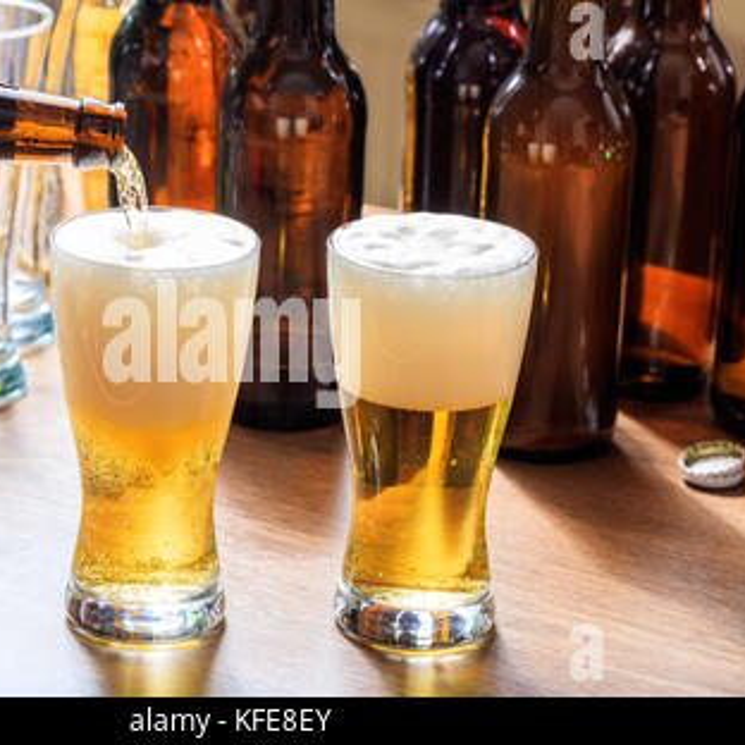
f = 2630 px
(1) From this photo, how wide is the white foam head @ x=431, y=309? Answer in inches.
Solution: 2.7 in.
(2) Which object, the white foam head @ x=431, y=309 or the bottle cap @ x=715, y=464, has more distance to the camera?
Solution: The bottle cap.
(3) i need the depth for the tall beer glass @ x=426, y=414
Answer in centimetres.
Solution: 95.1 cm.
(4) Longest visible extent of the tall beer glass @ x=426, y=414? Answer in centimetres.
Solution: 15.7 cm.
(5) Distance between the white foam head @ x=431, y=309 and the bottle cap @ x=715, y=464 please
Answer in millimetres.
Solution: 243 mm.
